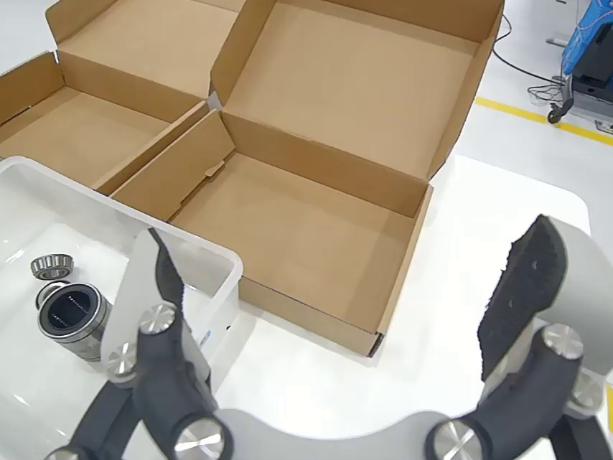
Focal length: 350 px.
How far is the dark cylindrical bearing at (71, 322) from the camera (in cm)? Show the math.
Actual span ≈ 5.5 cm
Edges: (66, 348), (80, 283)
Span in the image = sqrt((80 - 66)^2 + (348 - 283)^2) = 66 px
Distance from the camera = focal length * actual span / span in the image = 350 * 5.5 / 66 = 29.2 cm
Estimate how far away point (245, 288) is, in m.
0.343
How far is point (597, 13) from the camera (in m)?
2.095
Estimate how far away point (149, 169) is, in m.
0.399
